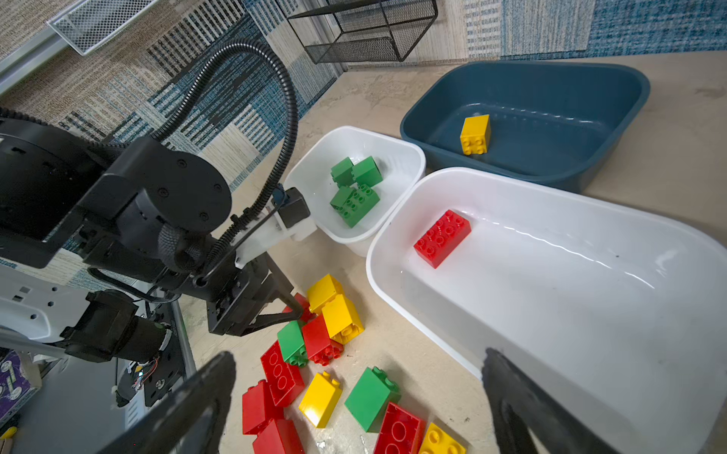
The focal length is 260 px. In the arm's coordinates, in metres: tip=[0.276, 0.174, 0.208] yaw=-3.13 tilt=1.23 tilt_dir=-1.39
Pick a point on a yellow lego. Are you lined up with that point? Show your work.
Yellow lego: pixel (324, 391)
Where the gripper would land if it went straight down: (454, 421)
Gap right in the image ~ -0.130 m
Gap up in the image ~ 0.031 m
Image right, in the arm's axes = (cos(yaw), sin(yaw)) = (cos(-3.13), sin(-3.13)) = (-1.000, -0.012)
Image up, in the arm's axes = (-sin(yaw), cos(yaw)) = (0.012, -1.000)
Move = gap right * image right + gap up * image up = -0.130 * (-1.000, -0.012) + 0.031 * (0.012, -1.000) = (0.130, -0.029) m
New position = tip + move = (0.276, 0.174) + (0.130, -0.029) = (0.406, 0.145) m
Distance to move = sqrt(0.130**2 + (-0.029)**2) = 0.133 m
Lined up (within 0.02 m)? 0.133 >= 0.02, so no
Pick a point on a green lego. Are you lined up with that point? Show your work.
Green lego: pixel (375, 391)
Where the gripper would land if it went straight down: (454, 421)
Gap right in the image ~ -0.063 m
Gap up in the image ~ 0.023 m
Image right, in the arm's axes = (cos(yaw), sin(yaw)) = (cos(-3.13), sin(-3.13)) = (-1.000, -0.012)
Image up, in the arm's axes = (-sin(yaw), cos(yaw)) = (0.012, -1.000)
Move = gap right * image right + gap up * image up = -0.063 * (-1.000, -0.012) + 0.023 * (0.012, -1.000) = (0.063, -0.022) m
New position = tip + move = (0.276, 0.174) + (0.063, -0.022) = (0.339, 0.152) m
Distance to move = sqrt(0.063**2 + (-0.022)**2) = 0.067 m
Lined up (within 0.02 m)? 0.067 >= 0.02, so no
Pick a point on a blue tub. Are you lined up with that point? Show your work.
Blue tub: pixel (561, 109)
Where the gripper would land if it went straight down: (454, 421)
Gap right in the image ~ 0.215 m
Gap up in the image ~ 0.292 m
Image right, in the arm's axes = (cos(yaw), sin(yaw)) = (cos(-3.13), sin(-3.13)) = (-1.000, -0.012)
Image up, in the arm's axes = (-sin(yaw), cos(yaw)) = (0.012, -1.000)
Move = gap right * image right + gap up * image up = 0.215 * (-1.000, -0.012) + 0.292 * (0.012, -1.000) = (-0.211, -0.295) m
New position = tip + move = (0.276, 0.174) + (-0.211, -0.295) = (0.065, -0.121) m
Distance to move = sqrt((-0.211)**2 + (-0.295)**2) = 0.363 m
Lined up (within 0.02 m)? 0.363 >= 0.02, so no
